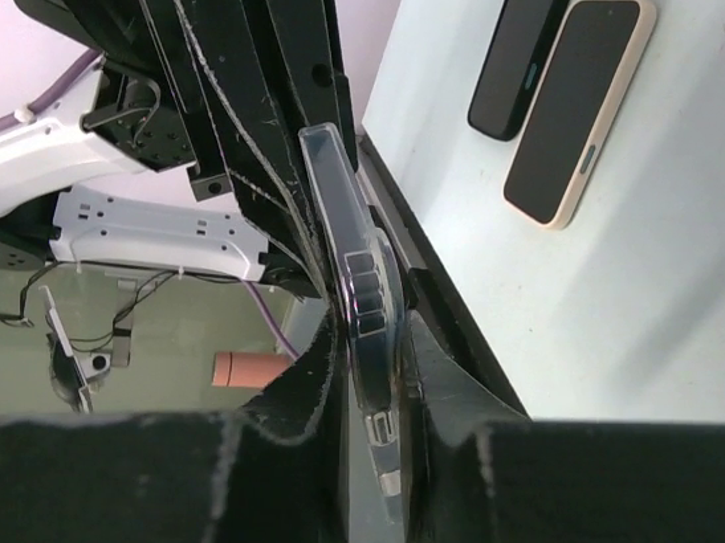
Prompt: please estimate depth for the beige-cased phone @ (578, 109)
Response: about 328 mm

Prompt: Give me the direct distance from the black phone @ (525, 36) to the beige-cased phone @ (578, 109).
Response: about 101 mm

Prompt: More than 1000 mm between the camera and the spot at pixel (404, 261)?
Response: no

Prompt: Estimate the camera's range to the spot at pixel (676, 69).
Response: about 275 mm

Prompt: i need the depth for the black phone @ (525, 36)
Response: about 391 mm

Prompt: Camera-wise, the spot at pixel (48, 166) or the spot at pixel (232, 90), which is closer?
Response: the spot at pixel (232, 90)

